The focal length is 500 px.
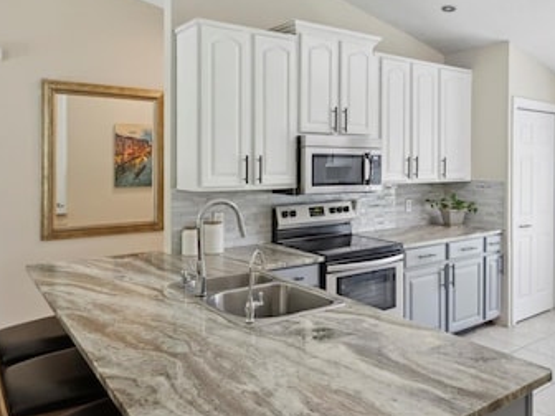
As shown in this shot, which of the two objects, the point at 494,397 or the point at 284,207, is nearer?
the point at 494,397

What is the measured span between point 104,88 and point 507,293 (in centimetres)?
421

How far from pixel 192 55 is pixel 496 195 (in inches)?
123

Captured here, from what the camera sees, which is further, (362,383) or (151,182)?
(151,182)

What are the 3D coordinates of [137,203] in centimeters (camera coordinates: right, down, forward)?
(-136, -5, 492)

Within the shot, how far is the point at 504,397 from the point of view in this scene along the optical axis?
1337mm

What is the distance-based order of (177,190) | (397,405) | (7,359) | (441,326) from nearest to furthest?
(397,405), (7,359), (177,190), (441,326)

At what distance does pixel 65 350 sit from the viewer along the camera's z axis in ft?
7.77

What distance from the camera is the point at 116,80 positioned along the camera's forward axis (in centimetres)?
466

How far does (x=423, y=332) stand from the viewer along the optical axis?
1.82 metres

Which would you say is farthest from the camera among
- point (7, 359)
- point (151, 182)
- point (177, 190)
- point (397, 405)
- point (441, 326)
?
point (151, 182)

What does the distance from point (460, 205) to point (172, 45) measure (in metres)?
3.06

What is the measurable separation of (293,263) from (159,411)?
1.90m

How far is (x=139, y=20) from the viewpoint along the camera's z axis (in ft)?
15.5

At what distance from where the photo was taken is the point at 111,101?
15.3ft

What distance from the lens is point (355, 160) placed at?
376 cm

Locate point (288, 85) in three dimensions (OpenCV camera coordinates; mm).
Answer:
(79, -863, 3400)

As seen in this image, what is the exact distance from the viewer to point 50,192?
441cm

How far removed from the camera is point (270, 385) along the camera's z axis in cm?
139

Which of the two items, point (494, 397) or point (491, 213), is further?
point (491, 213)

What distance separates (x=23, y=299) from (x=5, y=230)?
62 cm

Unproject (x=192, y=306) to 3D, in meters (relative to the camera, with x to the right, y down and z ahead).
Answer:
(-0.35, 0.41, 2.13)

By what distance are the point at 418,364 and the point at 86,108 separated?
397cm
